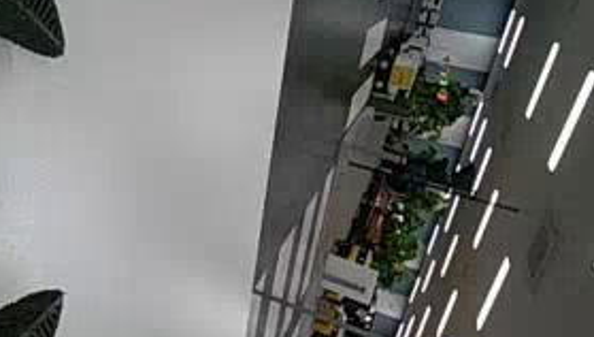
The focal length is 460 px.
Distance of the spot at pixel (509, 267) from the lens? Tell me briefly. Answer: 643 cm or so.
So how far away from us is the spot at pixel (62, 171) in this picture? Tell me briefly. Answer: 21 cm, roughly.
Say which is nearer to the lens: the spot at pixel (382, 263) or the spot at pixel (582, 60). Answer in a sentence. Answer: Pretty sure it's the spot at pixel (582, 60).
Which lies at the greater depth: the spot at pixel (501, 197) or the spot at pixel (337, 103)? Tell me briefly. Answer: Probably the spot at pixel (501, 197).
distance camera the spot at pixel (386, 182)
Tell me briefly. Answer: 1080 cm.
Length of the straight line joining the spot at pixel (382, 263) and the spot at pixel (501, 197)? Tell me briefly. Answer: Looks like 331 cm.
